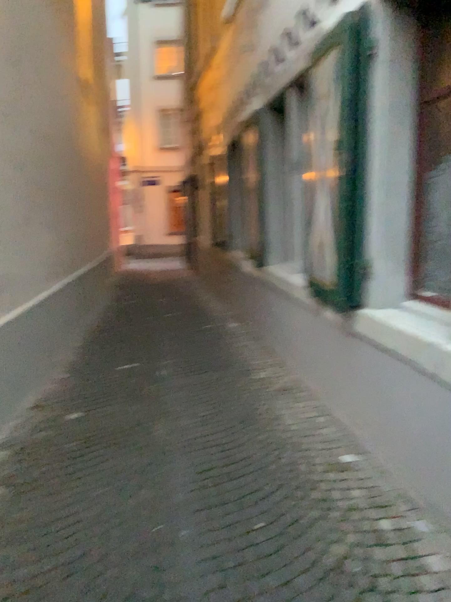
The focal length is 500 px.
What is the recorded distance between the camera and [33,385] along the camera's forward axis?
4.02m

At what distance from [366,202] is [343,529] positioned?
1.56m

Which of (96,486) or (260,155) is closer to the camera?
(96,486)

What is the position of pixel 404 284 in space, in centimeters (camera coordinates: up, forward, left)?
(5, 264, -95)

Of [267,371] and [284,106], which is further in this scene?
[267,371]

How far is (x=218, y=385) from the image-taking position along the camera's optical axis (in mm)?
4082

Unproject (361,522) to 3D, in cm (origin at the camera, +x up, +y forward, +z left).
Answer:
(-98, 214, -59)

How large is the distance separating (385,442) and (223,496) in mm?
819

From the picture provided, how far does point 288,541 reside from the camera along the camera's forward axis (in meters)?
2.06

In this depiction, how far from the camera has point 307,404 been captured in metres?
3.42

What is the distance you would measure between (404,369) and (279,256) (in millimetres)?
2124

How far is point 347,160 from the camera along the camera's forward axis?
100 inches

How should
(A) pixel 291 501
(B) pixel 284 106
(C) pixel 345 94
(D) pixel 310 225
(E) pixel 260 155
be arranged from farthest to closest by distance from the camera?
1. (E) pixel 260 155
2. (B) pixel 284 106
3. (D) pixel 310 225
4. (C) pixel 345 94
5. (A) pixel 291 501

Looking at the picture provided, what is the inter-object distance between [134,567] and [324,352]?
5.32 ft

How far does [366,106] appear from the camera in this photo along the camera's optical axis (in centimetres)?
249

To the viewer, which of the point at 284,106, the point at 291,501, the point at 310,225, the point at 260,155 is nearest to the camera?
the point at 291,501

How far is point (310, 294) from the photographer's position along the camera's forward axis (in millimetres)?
2889

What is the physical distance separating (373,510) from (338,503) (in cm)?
16

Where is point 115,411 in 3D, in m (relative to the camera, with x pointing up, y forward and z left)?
(-0.84, 3.56, 0.78)

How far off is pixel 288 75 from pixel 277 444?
7.83 ft

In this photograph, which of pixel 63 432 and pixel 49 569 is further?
pixel 63 432

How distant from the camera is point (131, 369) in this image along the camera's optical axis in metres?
4.57

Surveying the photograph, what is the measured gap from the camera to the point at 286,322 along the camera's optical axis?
384 cm
